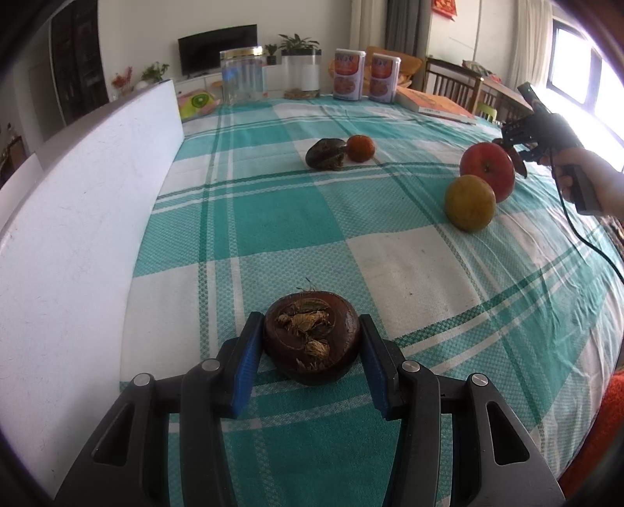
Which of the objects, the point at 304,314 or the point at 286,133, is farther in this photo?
the point at 286,133

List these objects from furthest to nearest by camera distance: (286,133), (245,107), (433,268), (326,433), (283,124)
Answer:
1. (245,107)
2. (283,124)
3. (286,133)
4. (433,268)
5. (326,433)

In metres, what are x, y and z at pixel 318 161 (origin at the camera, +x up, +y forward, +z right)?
(0.089, 0.211, 0.008)

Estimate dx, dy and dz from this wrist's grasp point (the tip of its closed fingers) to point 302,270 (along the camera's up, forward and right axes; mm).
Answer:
(28, 16, -4)

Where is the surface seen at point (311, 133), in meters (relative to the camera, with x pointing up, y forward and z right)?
(0.164, 0.286, 0.003)

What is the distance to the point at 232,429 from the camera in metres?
0.087

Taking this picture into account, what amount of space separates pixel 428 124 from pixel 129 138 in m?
0.455

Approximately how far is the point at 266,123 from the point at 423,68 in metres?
2.349

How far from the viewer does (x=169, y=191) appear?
0.663 ft

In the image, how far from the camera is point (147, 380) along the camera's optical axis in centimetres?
6.1

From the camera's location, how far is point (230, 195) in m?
0.195

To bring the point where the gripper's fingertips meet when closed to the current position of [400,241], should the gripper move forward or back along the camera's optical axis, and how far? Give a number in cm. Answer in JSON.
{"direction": "forward", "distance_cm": 3.4}

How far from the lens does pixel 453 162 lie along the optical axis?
26.0 cm

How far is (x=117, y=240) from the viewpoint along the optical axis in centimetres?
12.3

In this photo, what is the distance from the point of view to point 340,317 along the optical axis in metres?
0.100

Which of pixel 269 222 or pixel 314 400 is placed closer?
pixel 314 400

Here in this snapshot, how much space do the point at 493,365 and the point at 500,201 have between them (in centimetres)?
17.5

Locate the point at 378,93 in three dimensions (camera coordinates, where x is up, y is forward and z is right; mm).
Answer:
(362, 426, 152)

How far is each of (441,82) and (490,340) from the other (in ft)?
7.997

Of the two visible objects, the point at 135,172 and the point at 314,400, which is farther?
the point at 135,172

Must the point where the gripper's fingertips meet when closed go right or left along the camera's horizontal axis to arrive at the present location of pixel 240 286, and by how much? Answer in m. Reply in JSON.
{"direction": "left", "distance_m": 0.040}

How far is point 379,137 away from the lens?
292mm

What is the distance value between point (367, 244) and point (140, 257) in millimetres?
167

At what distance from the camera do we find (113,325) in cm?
10.3

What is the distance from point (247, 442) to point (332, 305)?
0.077m

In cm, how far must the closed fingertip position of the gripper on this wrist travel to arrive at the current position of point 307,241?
5.6

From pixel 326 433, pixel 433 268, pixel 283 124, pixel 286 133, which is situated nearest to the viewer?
pixel 326 433
